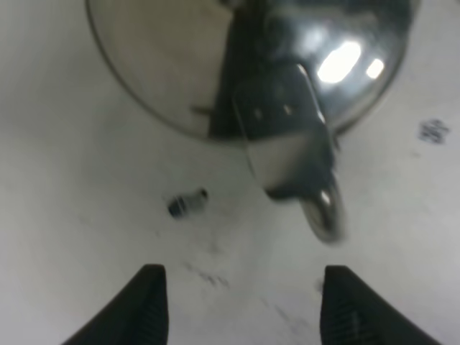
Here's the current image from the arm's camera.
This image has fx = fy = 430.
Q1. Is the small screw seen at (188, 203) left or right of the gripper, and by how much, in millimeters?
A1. 24 millimeters left

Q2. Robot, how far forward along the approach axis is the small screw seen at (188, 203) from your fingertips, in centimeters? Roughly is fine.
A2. Approx. 8 centimeters

